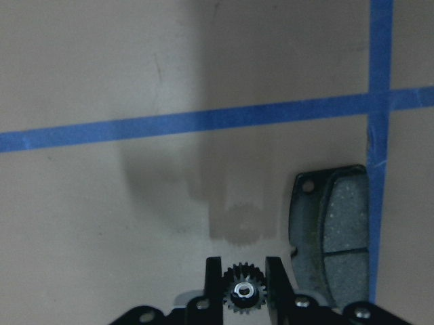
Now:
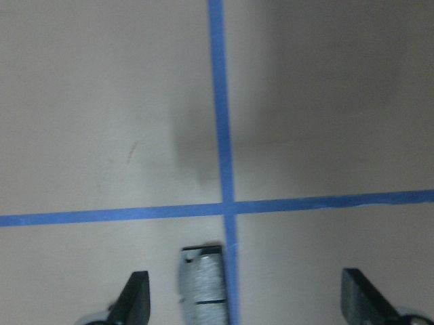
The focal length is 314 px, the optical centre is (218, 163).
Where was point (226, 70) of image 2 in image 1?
out of view
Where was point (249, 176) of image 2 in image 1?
[420, 42]
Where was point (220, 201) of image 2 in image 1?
[366, 90]
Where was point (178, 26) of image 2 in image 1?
out of view
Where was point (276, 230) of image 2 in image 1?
out of view
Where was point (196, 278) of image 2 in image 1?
[322, 218]
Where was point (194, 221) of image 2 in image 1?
[321, 127]
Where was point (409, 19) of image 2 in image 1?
out of view
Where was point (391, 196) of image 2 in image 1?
out of view
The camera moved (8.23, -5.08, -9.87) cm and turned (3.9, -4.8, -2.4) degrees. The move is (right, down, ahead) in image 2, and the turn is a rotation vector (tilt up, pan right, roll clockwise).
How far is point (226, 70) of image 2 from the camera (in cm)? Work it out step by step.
Match in image 1: out of view, so can't triangulate
Estimated depth: about 21.6 cm
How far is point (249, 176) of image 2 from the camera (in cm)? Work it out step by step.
Match in image 1: (420, 42)
Lens distortion: small
Corrected for the turn = (420, 42) rotated by (-3.9, 4.8, 2.4) degrees = (459, 69)
Shift in x = 459 - 249 = 210 px
Pixels from centre = 459 - 218 = 241 px
Depth = (focal length * move right - pixels from centre * move ahead) / shift = (314 * 8.23 - 241 * (-9.87)) / 210 = (2584.22 - (-2378.67)) / 210 = 4962.89 / 210 = 23.6 cm
